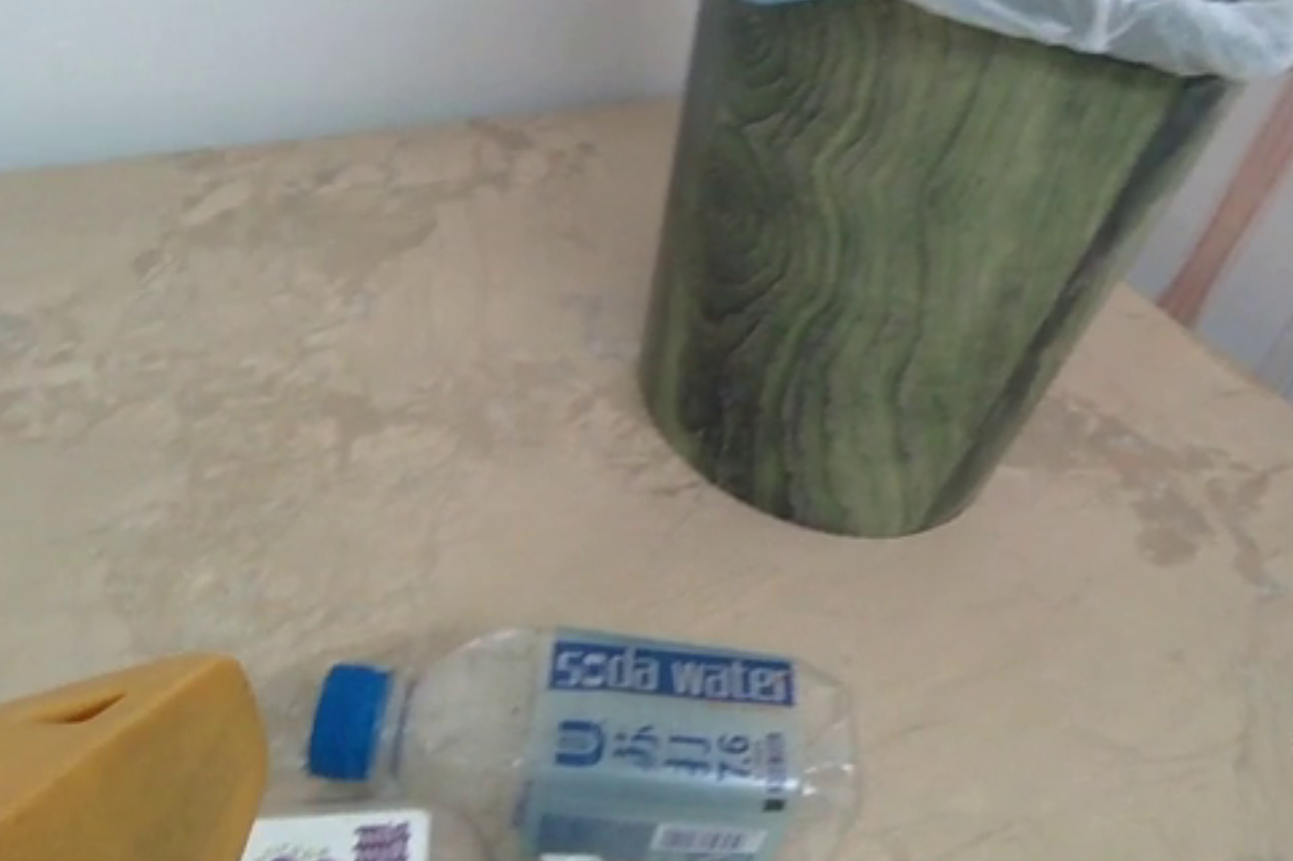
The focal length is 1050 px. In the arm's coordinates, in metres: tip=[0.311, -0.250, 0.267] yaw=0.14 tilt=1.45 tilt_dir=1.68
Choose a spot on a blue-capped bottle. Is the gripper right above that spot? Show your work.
Blue-capped bottle: at (631, 752)
Where the gripper would land: below the picture
Error right in the picture: about 0.011 m
Error up in the picture: about 0.121 m
Picture right, in the arm's axes = (cos(yaw), sin(yaw)) = (cos(0.14), sin(0.14)) = (0.990, 0.140)
Picture up, in the arm's axes = (-sin(yaw), cos(yaw)) = (-0.140, 0.990)
Move = error right * picture right + error up * picture up = 0.011 * (0.990, 0.140) + 0.121 * (-0.140, 0.990) = (-0.006, 0.121) m
Target = tip + move = (0.311, -0.250) + (-0.006, 0.121) = (0.305, -0.129) m
Length of the move = sqrt((-0.006)^2 + 0.121^2) = 0.121 m
Lined up (within 0.02 m)? 0.121 >= 0.02, so no
